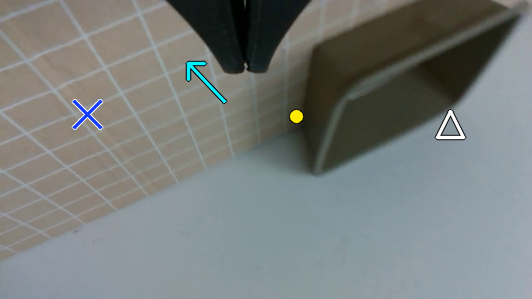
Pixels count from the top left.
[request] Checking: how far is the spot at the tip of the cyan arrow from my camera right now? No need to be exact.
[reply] about 38 cm
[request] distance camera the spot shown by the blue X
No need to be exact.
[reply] about 37 cm
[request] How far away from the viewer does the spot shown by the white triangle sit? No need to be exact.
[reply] about 65 cm
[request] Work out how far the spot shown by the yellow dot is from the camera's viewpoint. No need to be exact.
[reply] about 59 cm
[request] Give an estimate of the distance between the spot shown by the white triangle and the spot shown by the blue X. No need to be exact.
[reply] about 57 cm
